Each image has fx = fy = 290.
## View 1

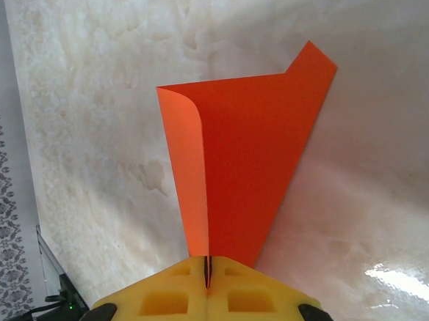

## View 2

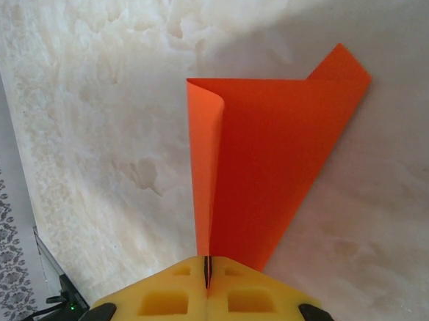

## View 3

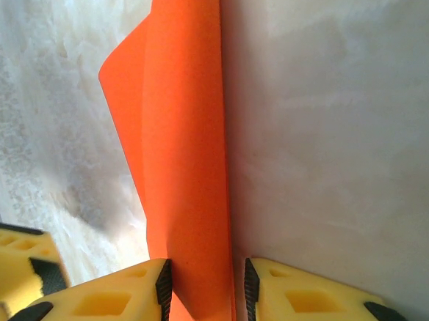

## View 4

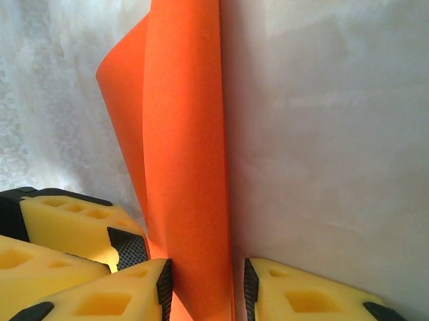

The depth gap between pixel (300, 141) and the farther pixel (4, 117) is 223 millimeters.
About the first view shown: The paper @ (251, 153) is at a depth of 117 millimeters.
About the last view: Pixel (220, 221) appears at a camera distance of 77 millimeters.
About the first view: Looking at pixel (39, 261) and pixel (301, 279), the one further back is pixel (39, 261).
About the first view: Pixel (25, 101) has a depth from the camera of 547 millimeters.
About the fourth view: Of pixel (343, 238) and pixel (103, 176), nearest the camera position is pixel (343, 238).
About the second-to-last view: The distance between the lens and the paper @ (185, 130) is 71 millimeters.
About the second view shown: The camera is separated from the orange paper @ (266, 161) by 116 millimeters.
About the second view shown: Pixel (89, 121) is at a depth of 279 millimeters.
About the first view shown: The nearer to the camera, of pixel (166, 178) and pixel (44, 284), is pixel (166, 178).
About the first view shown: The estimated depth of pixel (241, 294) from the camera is 71 millimeters.
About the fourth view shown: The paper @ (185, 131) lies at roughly 71 millimeters from the camera.
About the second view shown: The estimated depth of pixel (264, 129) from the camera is 110 millimeters.
